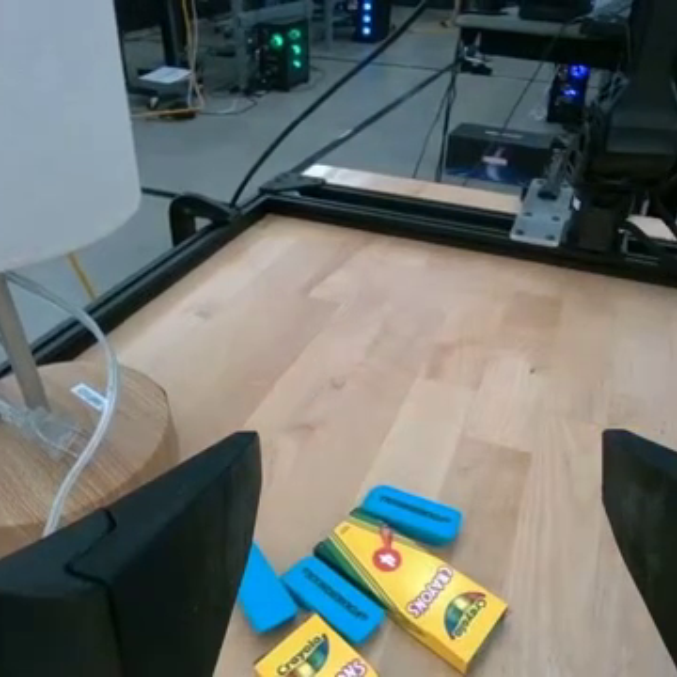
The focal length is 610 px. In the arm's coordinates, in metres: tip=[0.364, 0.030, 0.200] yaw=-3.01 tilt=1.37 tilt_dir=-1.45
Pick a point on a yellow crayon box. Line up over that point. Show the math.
Yellow crayon box: pixel (446, 610)
Spot straight below the gripper: below the image
Error right in the image ≈ 0.036 m
Error up in the image ≈ 0.100 m
Image right, in the arm's axes = (cos(yaw), sin(yaw)) = (cos(-3.01), sin(-3.01)) = (-0.991, -0.131)
Image up, in the arm's axes = (-sin(yaw), cos(yaw)) = (0.131, -0.991)
Move = error right · image right + error up · image up = 0.036 · (-0.991, -0.131) + 0.100 · (0.131, -0.991) = (-0.023, -0.104) m
Goal = tip + move = (0.364, 0.030) + (-0.023, -0.104) = (0.341, -0.074) m
Length of the move = √((-0.023)² + (-0.104)²) = 0.107 m
Lined up before moving (within 0.02 m)? 0.107 ≥ 0.02, so no
